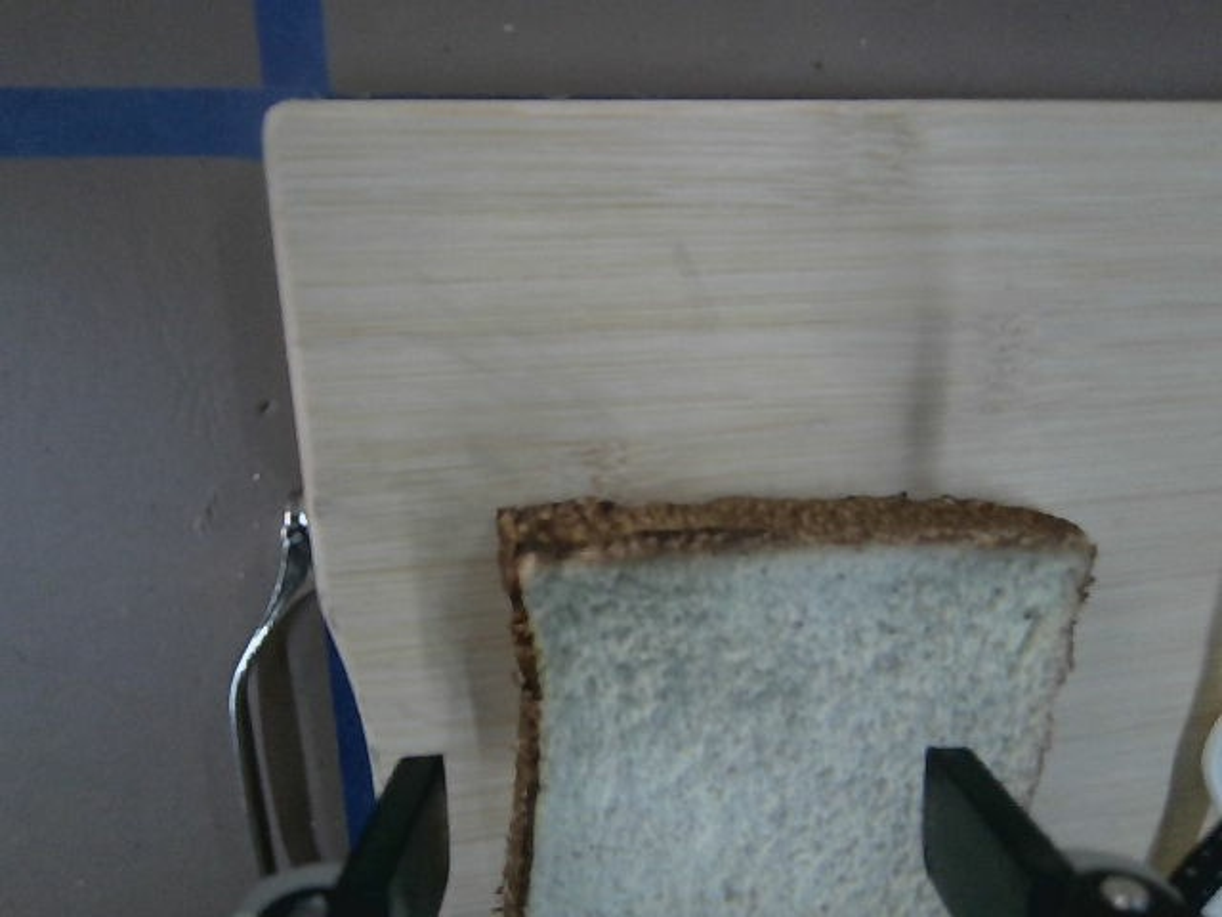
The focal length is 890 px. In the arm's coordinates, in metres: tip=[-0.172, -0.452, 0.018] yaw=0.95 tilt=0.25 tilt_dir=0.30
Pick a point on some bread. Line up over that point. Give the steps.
Bread: at (745, 667)
Where the gripper would land: (676, 770)
Gap right in the image ≈ 0.012 m
Gap up in the image ≈ 0.021 m
Image right, in the arm's axes = (cos(yaw), sin(yaw)) = (cos(0.95), sin(0.95)) = (0.582, 0.813)
Image up, in the arm's axes = (-sin(yaw), cos(yaw)) = (-0.813, 0.582)
Move = gap right × image right + gap up × image up = 0.012 × (0.582, 0.813) + 0.021 × (-0.813, 0.582) = (-0.010, 0.022) m
Goal = tip + move = (-0.172, -0.452) + (-0.010, 0.022) = (-0.182, -0.430) m
Distance to move = √((-0.010)² + 0.022²) = 0.024 m
Lined up to begin with (within 0.02 m)? 0.024 ≥ 0.02, so no
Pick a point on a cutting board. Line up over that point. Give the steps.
Cutting board: at (625, 300)
Where the gripper would land: (676, 770)
Gap right in the image ≈ -0.006 m
Gap up in the image ≈ 0.084 m
Image right, in the arm's axes = (cos(yaw), sin(yaw)) = (cos(0.95), sin(0.95)) = (0.582, 0.813)
Image up, in the arm's axes = (-sin(yaw), cos(yaw)) = (-0.813, 0.582)
Move = gap right × image right + gap up × image up = -0.006 × (0.582, 0.813) + 0.084 × (-0.813, 0.582) = (-0.072, 0.044) m
Goal = tip + move = (-0.172, -0.452) + (-0.072, 0.044) = (-0.244, -0.408) m
Distance to move = √((-0.072)² + 0.044²) = 0.084 m
Lined up to begin with (within 0.02 m)? 0.084 ≥ 0.02, so no
